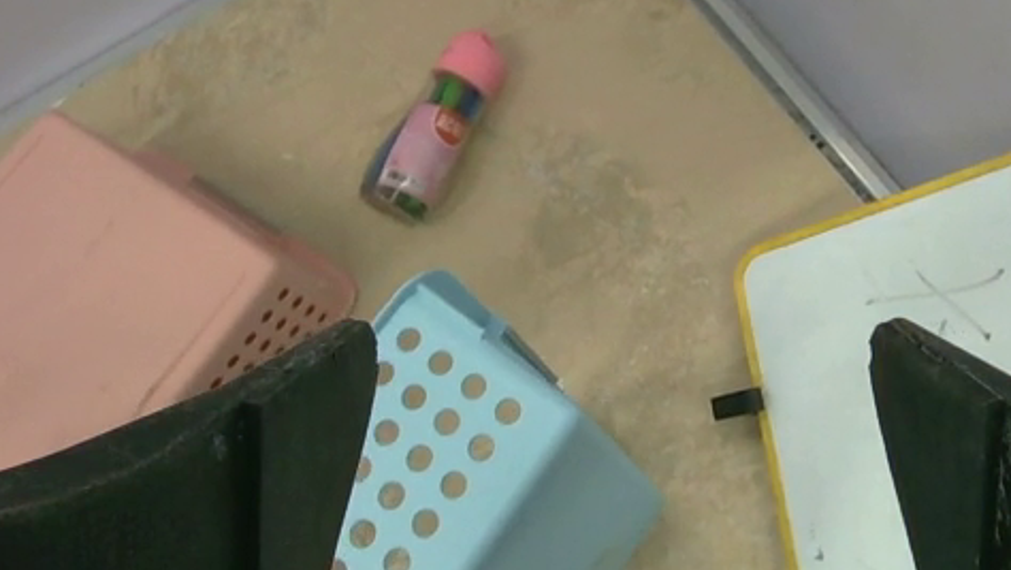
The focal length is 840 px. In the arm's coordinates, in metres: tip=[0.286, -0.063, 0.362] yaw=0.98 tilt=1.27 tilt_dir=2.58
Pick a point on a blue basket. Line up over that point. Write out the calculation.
Blue basket: pixel (498, 513)
Where the gripper would land: (683, 501)
Error right in the image ≈ -0.057 m
Error up in the image ≈ -0.020 m
Image right, in the arm's axes = (cos(yaw), sin(yaw)) = (cos(0.98), sin(0.98)) = (0.557, 0.830)
Image up, in the arm's axes = (-sin(yaw), cos(yaw)) = (-0.830, 0.557)
Move = error right * image right + error up * image up = -0.057 * (0.557, 0.830) + (-0.020) * (-0.830, 0.557) = (-0.015, -0.058) m
Goal = tip + move = (0.286, -0.063) + (-0.015, -0.058) = (0.271, -0.121) m
Distance to move = sqrt((-0.015)^2 + (-0.058)^2) = 0.060 m
Lined up already (within 0.02 m)? 0.060 >= 0.02, so no
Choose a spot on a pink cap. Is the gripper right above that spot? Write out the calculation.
Pink cap: pixel (470, 56)
Where the gripper would land: (683, 501)
Error right in the image ≈ -0.126 m
Error up in the image ≈ 0.267 m
Image right, in the arm's axes = (cos(yaw), sin(yaw)) = (cos(0.98), sin(0.98)) = (0.557, 0.830)
Image up, in the arm's axes = (-sin(yaw), cos(yaw)) = (-0.830, 0.557)
Move = error right * image right + error up * image up = -0.126 * (0.557, 0.830) + 0.267 * (-0.830, 0.557) = (-0.292, 0.044) m
Goal = tip + move = (0.286, -0.063) + (-0.292, 0.044) = (-0.006, -0.019) m
Distance to move = sqrt((-0.292)^2 + 0.044^2) = 0.295 m
Lined up (within 0.02 m)? 0.295 >= 0.02, so no
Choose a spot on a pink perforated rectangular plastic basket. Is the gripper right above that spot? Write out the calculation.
Pink perforated rectangular plastic basket: pixel (105, 291)
Where the gripper would land: (683, 501)
Error right in the image ≈ -0.307 m
Error up in the image ≈ 0.104 m
Image right, in the arm's axes = (cos(yaw), sin(yaw)) = (cos(0.98), sin(0.98)) = (0.557, 0.830)
Image up, in the arm's axes = (-sin(yaw), cos(yaw)) = (-0.830, 0.557)
Move = error right * image right + error up * image up = -0.307 * (0.557, 0.830) + 0.104 * (-0.830, 0.557) = (-0.257, -0.197) m
Goal = tip + move = (0.286, -0.063) + (-0.257, -0.197) = (0.029, -0.260) m
Distance to move = sqrt((-0.257)^2 + (-0.197)^2) = 0.324 m
Lined up (within 0.02 m)? 0.324 >= 0.02, so no
